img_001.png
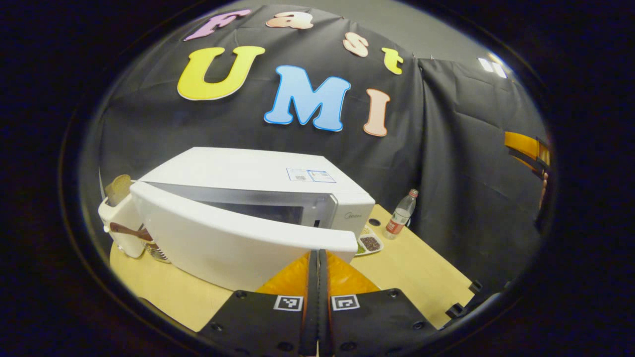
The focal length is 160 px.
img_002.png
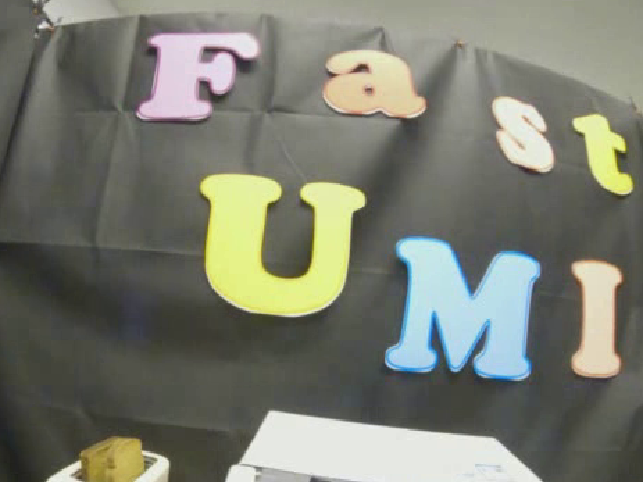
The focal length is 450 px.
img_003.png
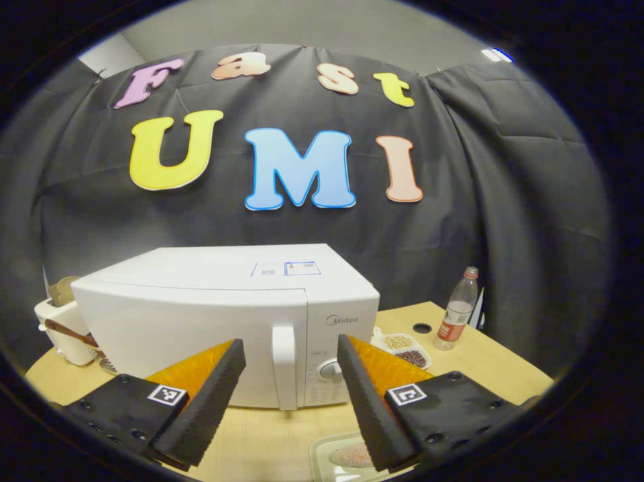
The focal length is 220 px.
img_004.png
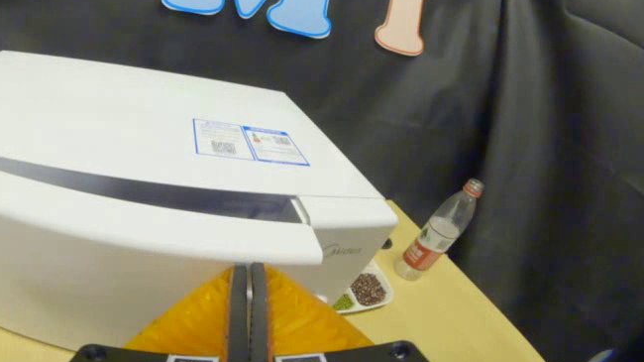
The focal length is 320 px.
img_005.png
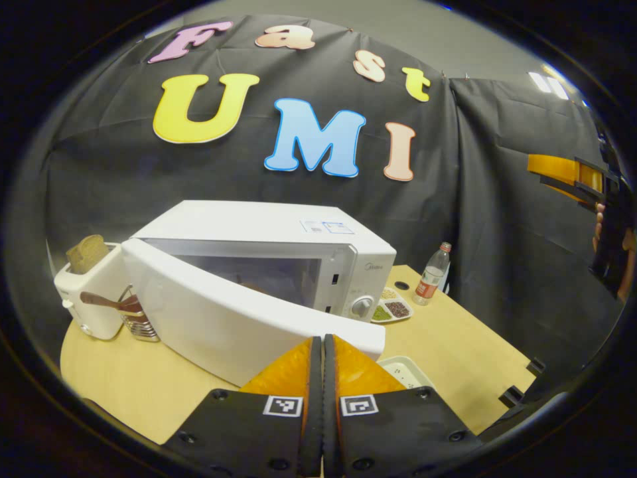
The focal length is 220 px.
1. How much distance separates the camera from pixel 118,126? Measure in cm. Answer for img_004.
20.3 cm
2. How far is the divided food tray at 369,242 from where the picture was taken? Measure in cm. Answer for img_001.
51.8 cm
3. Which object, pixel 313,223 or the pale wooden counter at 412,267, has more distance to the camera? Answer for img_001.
the pale wooden counter at 412,267
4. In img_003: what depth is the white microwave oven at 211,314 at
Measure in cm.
18.0 cm
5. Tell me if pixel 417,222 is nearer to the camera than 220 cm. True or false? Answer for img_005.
true
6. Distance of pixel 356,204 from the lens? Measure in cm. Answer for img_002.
102.7 cm
